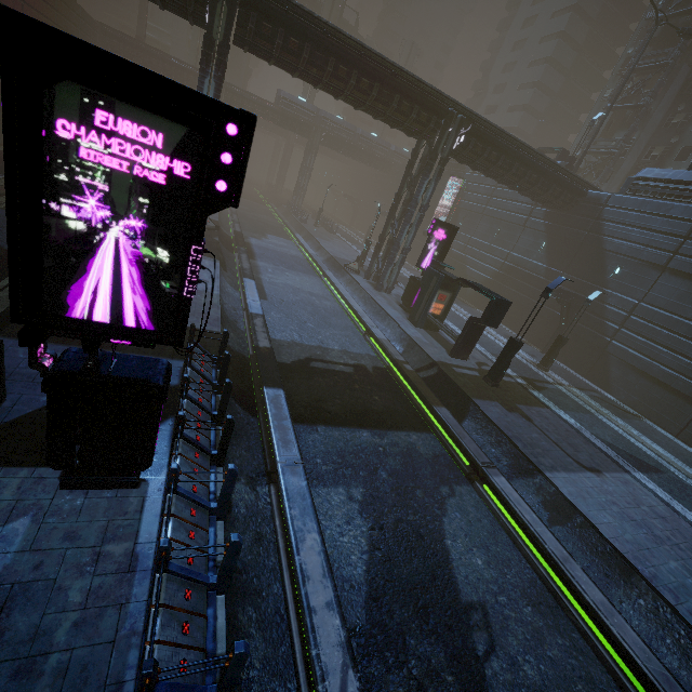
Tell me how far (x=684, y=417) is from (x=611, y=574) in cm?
1624

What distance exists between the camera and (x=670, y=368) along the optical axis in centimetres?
2028

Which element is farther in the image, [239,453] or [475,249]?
[475,249]

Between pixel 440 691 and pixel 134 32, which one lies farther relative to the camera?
pixel 134 32

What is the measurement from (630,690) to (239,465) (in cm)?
922

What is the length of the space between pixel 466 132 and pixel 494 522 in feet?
72.5

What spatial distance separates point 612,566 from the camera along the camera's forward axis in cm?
906

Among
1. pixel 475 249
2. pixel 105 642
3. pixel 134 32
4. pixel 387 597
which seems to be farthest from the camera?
pixel 134 32

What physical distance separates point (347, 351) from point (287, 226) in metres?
30.5

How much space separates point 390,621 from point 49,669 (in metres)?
5.28

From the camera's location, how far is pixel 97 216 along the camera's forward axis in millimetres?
4090

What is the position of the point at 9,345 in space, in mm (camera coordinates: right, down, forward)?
(-7723, -12, 7934)

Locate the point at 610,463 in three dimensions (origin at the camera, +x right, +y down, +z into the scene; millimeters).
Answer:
(10440, 4633, 13664)

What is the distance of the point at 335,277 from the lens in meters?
26.5

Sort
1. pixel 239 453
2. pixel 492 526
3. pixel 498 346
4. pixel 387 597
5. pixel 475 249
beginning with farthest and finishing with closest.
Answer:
pixel 475 249 → pixel 498 346 → pixel 492 526 → pixel 239 453 → pixel 387 597

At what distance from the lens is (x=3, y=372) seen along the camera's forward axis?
642 centimetres

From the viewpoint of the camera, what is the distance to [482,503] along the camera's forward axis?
10578 mm

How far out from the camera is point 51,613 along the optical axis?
4258 mm

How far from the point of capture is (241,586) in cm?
582

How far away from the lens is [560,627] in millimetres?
7789

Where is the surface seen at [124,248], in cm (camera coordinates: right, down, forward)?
(-277, -123, 433)

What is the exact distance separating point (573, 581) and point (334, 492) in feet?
19.6

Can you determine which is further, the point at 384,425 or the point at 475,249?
the point at 475,249
